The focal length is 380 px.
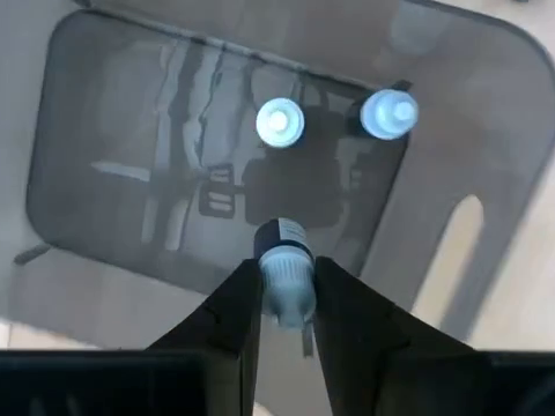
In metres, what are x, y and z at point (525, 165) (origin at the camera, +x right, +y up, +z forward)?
(0.109, 0.019, 0.171)

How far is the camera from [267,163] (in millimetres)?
176

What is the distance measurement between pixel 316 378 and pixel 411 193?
0.11m

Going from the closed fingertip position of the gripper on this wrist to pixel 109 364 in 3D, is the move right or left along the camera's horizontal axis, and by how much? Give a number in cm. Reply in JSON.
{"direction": "left", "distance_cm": 1.9}

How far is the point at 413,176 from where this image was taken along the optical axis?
175 mm

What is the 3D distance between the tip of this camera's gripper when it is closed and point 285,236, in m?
0.01

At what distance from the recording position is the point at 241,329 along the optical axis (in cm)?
6.4

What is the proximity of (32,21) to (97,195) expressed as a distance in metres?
0.09

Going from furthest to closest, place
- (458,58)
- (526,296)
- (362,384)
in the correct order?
(526,296) → (458,58) → (362,384)

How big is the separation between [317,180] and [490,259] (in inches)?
3.53

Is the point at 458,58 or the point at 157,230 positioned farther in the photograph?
the point at 157,230

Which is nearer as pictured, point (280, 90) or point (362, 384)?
point (362, 384)

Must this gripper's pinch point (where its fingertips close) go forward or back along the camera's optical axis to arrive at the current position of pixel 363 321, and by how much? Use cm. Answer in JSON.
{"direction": "back", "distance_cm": 4.1}

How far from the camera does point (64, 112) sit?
175 millimetres

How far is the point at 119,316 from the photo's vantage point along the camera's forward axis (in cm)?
19.7

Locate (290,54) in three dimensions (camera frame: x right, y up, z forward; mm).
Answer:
(6, 68, 166)

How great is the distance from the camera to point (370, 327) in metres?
0.07

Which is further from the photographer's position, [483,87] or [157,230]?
[157,230]

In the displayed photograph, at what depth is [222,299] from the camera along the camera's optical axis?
76 millimetres

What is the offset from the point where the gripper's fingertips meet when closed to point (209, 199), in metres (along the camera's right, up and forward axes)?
(-0.036, 0.024, 0.071)

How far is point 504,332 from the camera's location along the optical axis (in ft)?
0.62

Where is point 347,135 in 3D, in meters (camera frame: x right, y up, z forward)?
(0.031, 0.033, 0.172)

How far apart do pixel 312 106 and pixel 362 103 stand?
0.02 meters

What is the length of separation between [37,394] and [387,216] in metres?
0.16

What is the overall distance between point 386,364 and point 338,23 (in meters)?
0.15

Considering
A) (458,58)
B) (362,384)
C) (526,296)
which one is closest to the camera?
(362,384)

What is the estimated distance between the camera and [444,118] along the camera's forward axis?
0.554 ft
